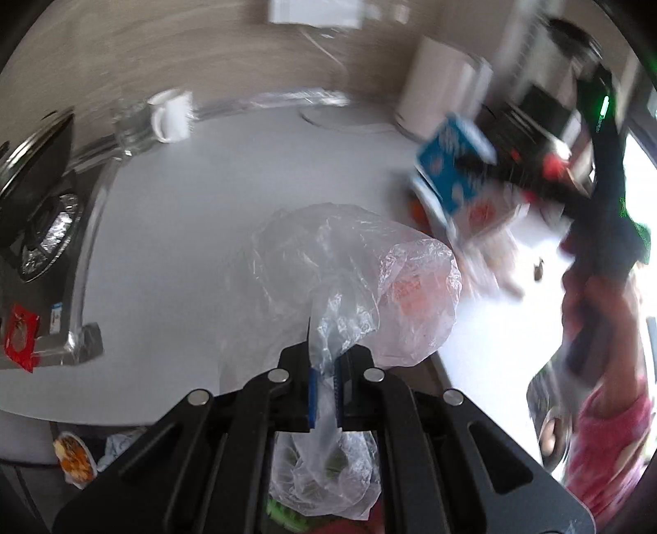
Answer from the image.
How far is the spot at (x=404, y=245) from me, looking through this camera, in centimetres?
13
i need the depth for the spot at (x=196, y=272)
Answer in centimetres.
27
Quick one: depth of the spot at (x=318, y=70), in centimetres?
47
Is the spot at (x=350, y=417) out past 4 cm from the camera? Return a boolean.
true
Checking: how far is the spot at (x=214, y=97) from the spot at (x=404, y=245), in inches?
22
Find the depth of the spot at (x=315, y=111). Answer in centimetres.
52
